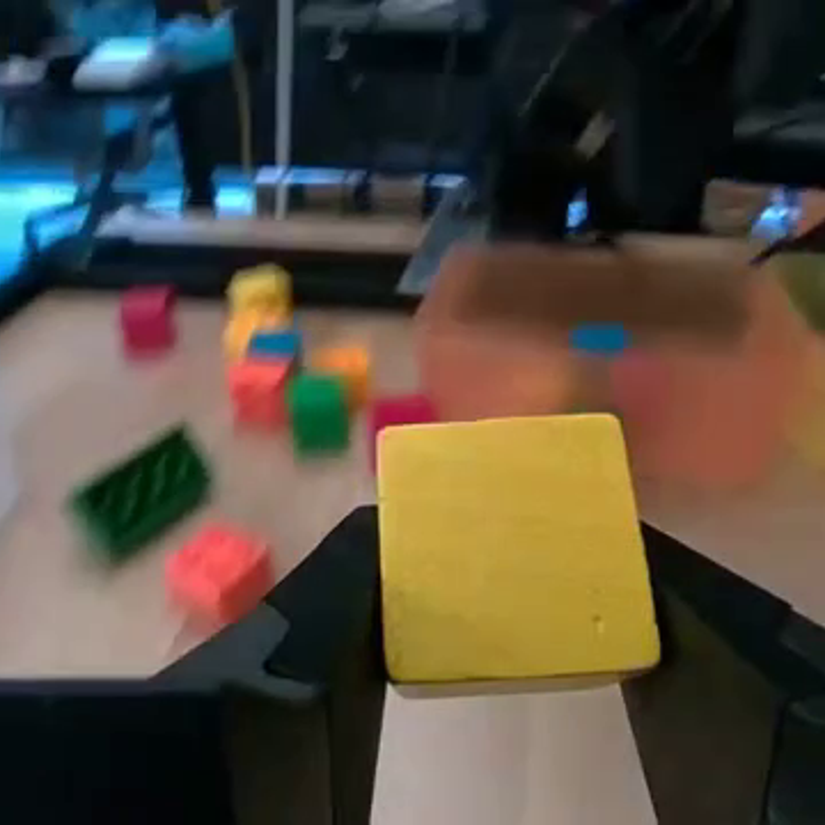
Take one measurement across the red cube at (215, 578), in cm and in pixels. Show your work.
True size ≈ 3.5 cm
Endpoints: (198, 613), (238, 533)
Apparent size = √((238 − 198)² + (613 − 533)²) = 89 px
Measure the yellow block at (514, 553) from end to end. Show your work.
True size ≈ 2.8 cm
Endpoints: (381, 563), (639, 544)
Apparent size = √((639 − 381)² + (563 − 544)²) = 259 px
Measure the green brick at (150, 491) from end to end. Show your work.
True size ≈ 6.4 cm
Endpoints: (87, 534), (201, 458)
Apparent size = √((201 − 87)² + (534 − 458)²) = 137 px
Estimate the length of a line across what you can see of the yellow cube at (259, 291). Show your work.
True size ≈ 4.2 cm
Endpoints: (228, 291), (289, 291)
Apparent size = 289 − 228 = 61 px
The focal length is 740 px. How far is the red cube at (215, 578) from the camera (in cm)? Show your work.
Distance = focal length × true size ÷ apparent size = 740 × 3.5 ÷ 89 = 29.1 cm
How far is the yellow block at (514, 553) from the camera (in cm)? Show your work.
Distance = focal length × true size ÷ apparent size = 740 × 2.8 ÷ 259 = 8.0 cm
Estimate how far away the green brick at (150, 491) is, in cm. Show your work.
Distance = focal length × true size ÷ apparent size = 740 × 6.4 ÷ 137 = 34.6 cm
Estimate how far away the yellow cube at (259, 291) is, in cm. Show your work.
Distance = focal length × true size ÷ apparent size = 740 × 4.2 ÷ 61 = 51.0 cm
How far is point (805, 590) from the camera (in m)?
0.31
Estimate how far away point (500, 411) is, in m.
0.38
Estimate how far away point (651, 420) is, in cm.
36.1
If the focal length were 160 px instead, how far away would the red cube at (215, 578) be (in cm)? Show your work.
Distance = focal length × true size ÷ apparent size = 160 × 3.5 ÷ 89 = 6.3 cm
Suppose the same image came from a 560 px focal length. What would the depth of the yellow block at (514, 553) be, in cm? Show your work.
Distance = focal length × true size ÷ apparent size = 560 × 2.8 ÷ 259 = 6.1 cm
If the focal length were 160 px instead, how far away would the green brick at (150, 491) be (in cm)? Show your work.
Distance = focal length × true size ÷ apparent size = 160 × 6.4 ÷ 137 = 7.5 cm
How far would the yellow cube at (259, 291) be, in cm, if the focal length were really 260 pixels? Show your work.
Distance = focal length × true size ÷ apparent size = 260 × 4.2 ÷ 61 = 17.9 cm
